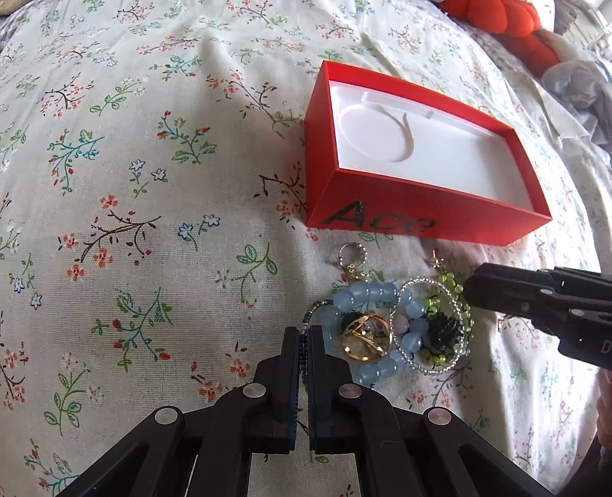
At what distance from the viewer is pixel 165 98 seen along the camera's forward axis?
16.3cm

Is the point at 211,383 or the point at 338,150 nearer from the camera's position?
the point at 211,383

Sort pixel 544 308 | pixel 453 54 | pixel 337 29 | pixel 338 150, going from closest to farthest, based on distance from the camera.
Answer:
pixel 544 308, pixel 338 150, pixel 337 29, pixel 453 54

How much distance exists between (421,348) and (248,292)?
0.350 feet

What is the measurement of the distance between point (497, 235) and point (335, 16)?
330mm

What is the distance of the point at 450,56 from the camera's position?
12.88 inches

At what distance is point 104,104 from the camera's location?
14.6 centimetres

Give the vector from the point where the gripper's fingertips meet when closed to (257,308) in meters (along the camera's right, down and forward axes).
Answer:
(-0.025, -0.009, 0.012)

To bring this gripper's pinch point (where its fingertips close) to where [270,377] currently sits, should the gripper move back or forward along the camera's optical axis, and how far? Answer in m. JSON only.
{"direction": "back", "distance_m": 0.041}

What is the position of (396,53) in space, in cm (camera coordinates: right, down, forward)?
(11.9, -27.3, 29.1)

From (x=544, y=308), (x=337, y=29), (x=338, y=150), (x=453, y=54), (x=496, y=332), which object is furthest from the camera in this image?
(x=453, y=54)

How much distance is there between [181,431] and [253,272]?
95 millimetres

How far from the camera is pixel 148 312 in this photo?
12.1cm

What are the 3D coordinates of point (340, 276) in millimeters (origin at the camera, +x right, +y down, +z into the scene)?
(20, 11, 161)

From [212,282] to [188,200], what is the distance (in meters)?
0.049

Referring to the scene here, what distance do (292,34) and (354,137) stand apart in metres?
0.221

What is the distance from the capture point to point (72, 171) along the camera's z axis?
0.127 metres

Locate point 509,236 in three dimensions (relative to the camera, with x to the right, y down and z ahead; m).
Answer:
(0.162, -0.017, 0.183)

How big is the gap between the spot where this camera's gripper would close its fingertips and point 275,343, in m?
0.020

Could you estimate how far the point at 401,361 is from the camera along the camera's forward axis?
5.91 inches

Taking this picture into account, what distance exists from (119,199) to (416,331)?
18.9 cm

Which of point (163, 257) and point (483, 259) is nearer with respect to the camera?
point (163, 257)

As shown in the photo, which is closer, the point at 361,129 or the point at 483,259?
the point at 361,129

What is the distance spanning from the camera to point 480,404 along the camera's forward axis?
0.153 meters

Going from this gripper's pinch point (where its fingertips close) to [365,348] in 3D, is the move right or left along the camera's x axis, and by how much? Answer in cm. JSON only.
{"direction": "right", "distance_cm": 3.3}

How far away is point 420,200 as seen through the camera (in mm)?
138

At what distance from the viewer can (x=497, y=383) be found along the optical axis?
0.487 feet
